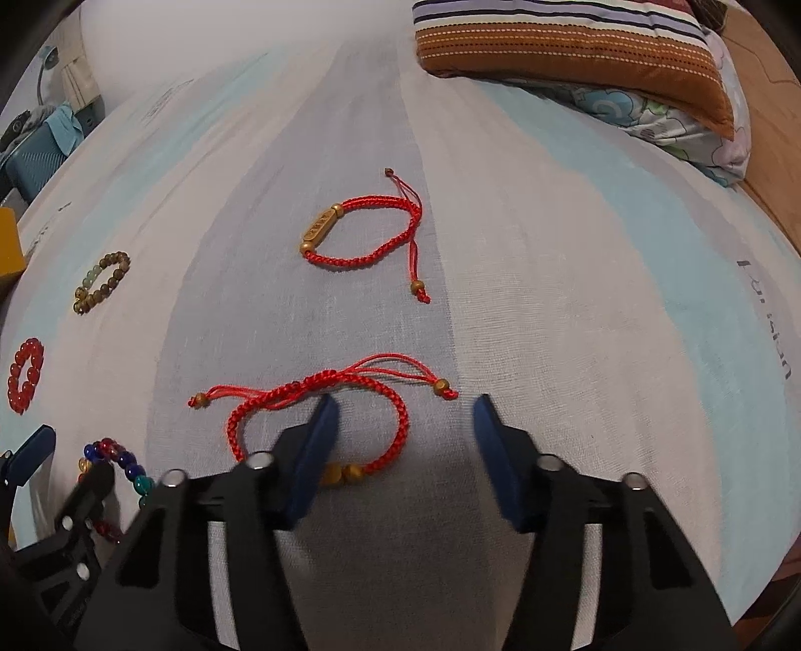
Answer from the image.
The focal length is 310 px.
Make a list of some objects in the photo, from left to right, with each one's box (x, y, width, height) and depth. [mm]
- red braided bracelet: [188, 353, 271, 132], 113 mm
- yellow object: [320, 463, 23, 24], 98 mm
- yellow object: [342, 464, 22, 19], 98 mm

